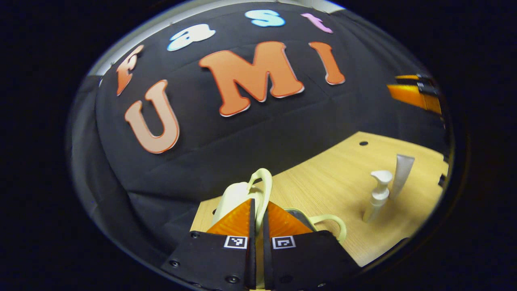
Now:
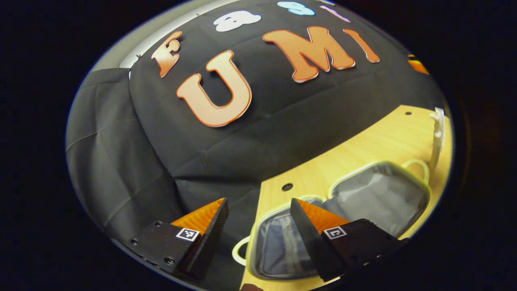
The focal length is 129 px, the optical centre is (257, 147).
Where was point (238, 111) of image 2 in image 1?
[169, 143]
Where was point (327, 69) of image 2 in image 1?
[262, 99]
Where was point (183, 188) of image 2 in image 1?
[135, 200]
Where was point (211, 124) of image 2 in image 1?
[151, 150]
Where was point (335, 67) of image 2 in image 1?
[274, 95]
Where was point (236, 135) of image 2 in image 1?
[171, 163]
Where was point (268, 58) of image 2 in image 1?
[200, 90]
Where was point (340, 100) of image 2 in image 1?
[271, 133]
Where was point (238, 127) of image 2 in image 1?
[172, 156]
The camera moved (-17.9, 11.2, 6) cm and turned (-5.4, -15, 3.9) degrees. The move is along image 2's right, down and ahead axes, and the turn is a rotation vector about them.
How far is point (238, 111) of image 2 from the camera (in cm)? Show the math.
Same point in image 1: (169, 143)
Lens distortion: too large to triangulate
Estimated depth ≈ 50.0 cm
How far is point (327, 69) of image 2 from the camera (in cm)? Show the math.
Same point in image 1: (262, 99)
Lens distortion: too large to triangulate
Estimated depth ≈ 41.3 cm
